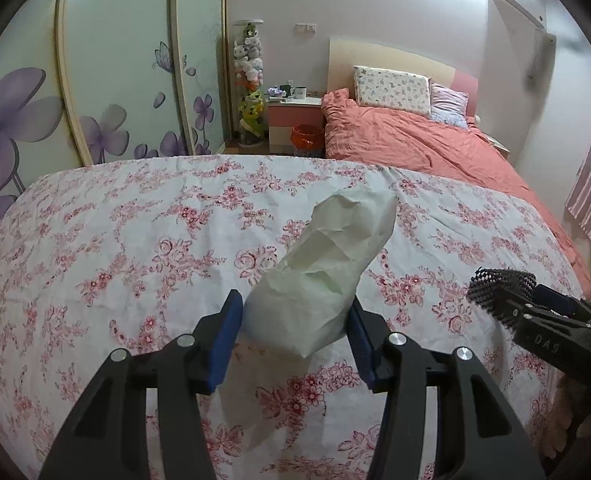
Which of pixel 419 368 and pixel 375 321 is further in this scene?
pixel 375 321

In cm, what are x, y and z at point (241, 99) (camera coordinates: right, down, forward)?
(-46.1, -121.1, 175.4)

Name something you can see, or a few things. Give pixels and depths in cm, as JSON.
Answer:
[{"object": "crumpled paper bag", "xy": [325, 271], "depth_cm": 9.6}, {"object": "floral bedspread", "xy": [139, 237], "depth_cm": 19.1}]

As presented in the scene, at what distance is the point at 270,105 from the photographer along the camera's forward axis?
1.612m

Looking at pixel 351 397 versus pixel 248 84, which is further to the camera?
pixel 248 84

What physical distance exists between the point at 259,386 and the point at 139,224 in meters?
0.192

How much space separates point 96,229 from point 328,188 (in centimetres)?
27.1

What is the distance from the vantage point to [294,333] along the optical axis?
3.53 inches

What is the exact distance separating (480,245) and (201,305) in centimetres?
27.5

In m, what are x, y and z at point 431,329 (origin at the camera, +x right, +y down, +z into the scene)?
(0.097, 0.064, 0.140)

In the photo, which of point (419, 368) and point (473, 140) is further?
point (473, 140)

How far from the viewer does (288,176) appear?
0.883 feet

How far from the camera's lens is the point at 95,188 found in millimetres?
258

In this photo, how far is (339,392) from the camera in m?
0.114

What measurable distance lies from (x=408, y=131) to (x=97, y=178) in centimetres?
150.2

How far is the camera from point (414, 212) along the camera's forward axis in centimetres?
23.3

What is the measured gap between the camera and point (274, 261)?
0.180 meters

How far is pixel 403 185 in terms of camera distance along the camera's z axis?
0.270m
